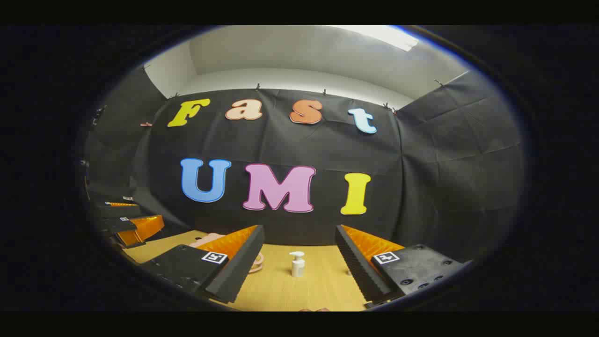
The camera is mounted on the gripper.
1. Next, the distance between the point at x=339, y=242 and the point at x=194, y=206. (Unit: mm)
886 millimeters
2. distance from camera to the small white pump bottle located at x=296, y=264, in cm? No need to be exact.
40 centimeters
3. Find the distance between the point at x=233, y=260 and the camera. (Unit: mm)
69 millimeters
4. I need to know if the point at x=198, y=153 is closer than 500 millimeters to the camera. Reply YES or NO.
NO
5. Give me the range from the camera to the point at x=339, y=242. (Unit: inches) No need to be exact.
5 inches
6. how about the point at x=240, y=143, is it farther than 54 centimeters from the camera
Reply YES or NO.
YES
